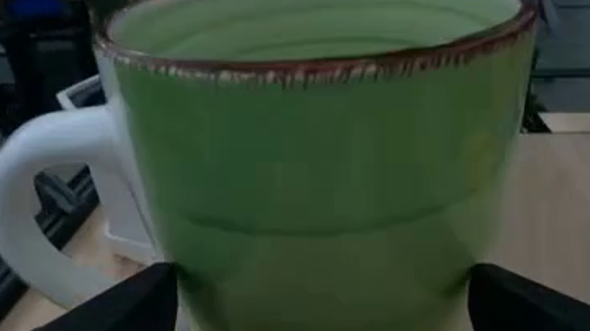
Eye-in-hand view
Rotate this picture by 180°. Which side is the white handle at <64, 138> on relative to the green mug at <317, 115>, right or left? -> right
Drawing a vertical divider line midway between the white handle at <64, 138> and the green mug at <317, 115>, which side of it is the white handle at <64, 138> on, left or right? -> left
